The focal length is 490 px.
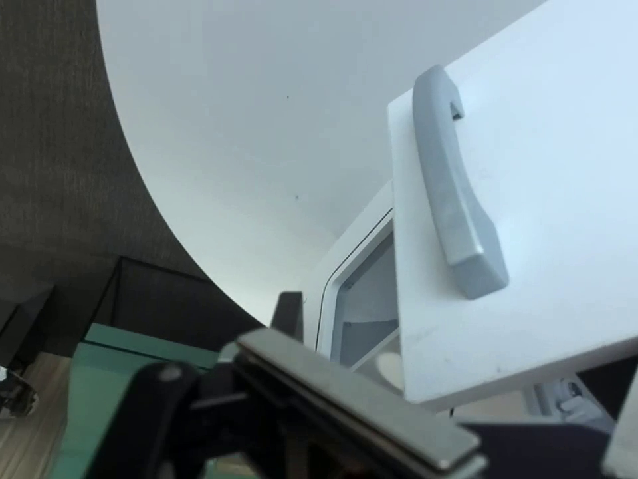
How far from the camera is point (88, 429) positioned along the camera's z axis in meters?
1.664

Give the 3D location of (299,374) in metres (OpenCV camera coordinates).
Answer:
(-0.004, 0.027, 0.096)

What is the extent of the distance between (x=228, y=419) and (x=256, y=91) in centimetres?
39.2

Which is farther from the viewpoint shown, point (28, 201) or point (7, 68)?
point (28, 201)

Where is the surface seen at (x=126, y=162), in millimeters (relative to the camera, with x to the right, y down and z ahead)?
(-553, -221, 1438)

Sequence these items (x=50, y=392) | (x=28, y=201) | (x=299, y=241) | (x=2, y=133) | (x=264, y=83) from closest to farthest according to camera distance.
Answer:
(x=264, y=83) → (x=299, y=241) → (x=2, y=133) → (x=28, y=201) → (x=50, y=392)

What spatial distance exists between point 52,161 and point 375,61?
1324 mm

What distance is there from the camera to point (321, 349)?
424 mm

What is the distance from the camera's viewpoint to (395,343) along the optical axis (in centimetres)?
35.8

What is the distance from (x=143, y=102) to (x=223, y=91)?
79 millimetres

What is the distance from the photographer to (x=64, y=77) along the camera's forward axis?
4.164 feet

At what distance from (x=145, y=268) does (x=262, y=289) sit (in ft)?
4.082

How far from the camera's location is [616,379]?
125 mm

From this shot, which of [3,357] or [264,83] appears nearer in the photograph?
[264,83]

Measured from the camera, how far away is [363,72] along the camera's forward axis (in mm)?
434

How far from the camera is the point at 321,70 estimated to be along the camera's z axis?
43.6cm

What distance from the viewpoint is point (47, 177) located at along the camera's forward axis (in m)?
1.503

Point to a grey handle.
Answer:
(452, 193)
